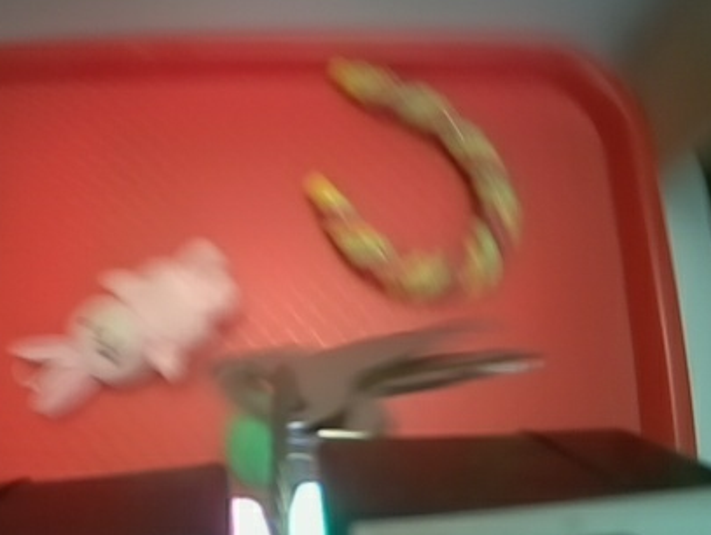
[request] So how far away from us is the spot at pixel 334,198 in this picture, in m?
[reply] 0.282 m
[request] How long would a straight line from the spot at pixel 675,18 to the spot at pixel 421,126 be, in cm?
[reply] 13.3 cm
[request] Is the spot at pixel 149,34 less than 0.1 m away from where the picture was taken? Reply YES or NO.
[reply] NO
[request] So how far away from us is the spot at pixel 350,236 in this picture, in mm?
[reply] 274 mm
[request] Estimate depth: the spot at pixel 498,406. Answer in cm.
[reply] 27.2 cm
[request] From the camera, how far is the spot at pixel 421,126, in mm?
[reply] 305 mm
